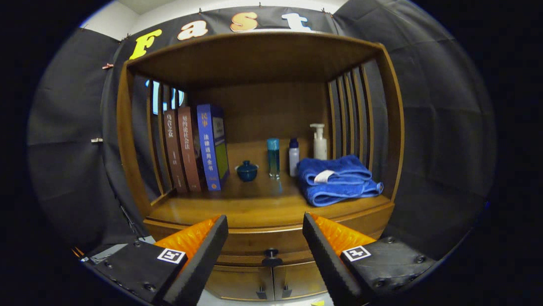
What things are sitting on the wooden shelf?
There are some books, a small teal pot, several bottles and a blue cloth on the shelf.
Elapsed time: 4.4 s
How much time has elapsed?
4.4 s
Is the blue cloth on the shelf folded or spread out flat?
Folded
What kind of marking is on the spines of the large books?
Vertical lines of Chinese characters
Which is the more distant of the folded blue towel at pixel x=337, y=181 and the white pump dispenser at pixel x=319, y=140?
The white pump dispenser is further.
